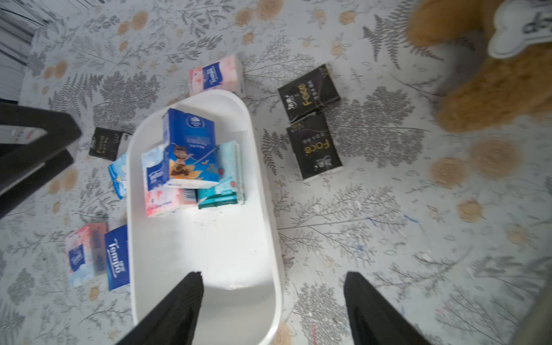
Q: How big is the sideways gap from the hand to the white storage box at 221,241, and which way? Reply in plain English.
A: The off-center distance of the white storage box from the gripper centerline is 6.8 centimeters to the left.
Q: if the hand moves 30 centimeters straight ahead, does it still fall short of the teal fish packet at 227,193
A: no
Q: To grab the teal fish packet at 227,193, do I steer left or right? Reply in plain English.
A: With respect to the fingers, the teal fish packet at 227,193 is located on the left.
Q: What is the projected distance from the fingertips to the white storage box along the approach direction? Reply in plain English.
A: The remaining forward travel before the fingers are even with the white storage box is 12.3 centimeters.
